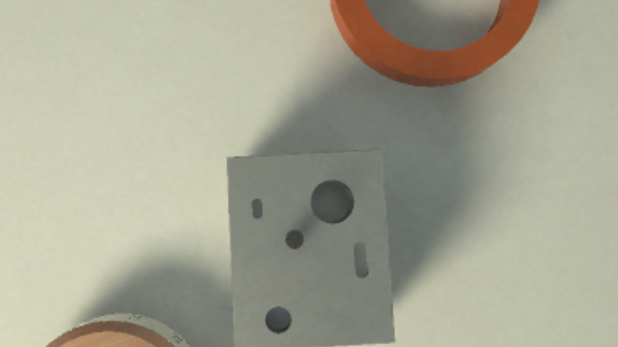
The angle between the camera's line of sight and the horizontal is 86°.
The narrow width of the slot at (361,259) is 0.6cm.
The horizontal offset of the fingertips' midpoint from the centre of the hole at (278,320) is 1.4cm.
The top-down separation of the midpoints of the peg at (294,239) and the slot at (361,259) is 2.9cm.
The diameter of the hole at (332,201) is 1.8cm.
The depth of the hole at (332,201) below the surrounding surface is 2.9cm.
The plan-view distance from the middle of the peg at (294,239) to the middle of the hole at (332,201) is 2.2cm.
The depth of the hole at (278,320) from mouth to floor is 1.3cm.
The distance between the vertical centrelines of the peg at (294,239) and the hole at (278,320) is 3.4cm.
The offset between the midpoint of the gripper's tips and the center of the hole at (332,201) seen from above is 5.2cm.
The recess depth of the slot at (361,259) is 0.4cm.
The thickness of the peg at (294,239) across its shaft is 0.7cm.
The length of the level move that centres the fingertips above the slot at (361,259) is 4.8cm.
